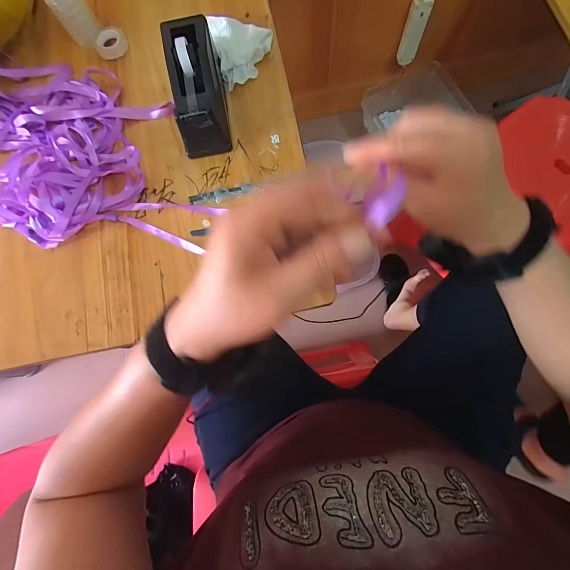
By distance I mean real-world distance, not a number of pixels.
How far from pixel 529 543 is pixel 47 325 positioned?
1.585 ft

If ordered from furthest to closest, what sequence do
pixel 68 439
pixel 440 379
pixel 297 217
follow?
pixel 440 379
pixel 68 439
pixel 297 217

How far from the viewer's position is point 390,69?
3.467 feet

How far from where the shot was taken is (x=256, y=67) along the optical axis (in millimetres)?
426

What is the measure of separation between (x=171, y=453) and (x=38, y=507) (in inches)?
21.43

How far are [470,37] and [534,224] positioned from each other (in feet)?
4.032

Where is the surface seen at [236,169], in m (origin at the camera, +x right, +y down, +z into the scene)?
(-0.064, -0.151, 0.393)

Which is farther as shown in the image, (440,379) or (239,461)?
(440,379)

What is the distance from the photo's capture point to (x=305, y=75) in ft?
3.580

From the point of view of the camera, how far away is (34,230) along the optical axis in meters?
0.371

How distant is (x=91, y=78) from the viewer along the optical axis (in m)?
0.429

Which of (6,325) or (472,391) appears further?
(472,391)

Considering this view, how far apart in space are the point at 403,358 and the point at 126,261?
557 mm

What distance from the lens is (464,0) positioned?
90.6 cm

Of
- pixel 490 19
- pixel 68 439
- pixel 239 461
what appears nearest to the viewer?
pixel 68 439

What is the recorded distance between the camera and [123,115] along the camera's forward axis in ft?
1.370

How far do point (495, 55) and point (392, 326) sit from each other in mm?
1031

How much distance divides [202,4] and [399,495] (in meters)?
0.664

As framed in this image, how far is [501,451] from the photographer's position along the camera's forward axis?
0.496 meters

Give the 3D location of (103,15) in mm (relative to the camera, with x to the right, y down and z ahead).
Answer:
(-281, -417, 469)

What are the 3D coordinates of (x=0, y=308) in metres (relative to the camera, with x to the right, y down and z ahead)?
(-0.353, 0.029, 0.376)

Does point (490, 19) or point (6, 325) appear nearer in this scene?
point (6, 325)

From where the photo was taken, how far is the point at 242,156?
1.302 ft
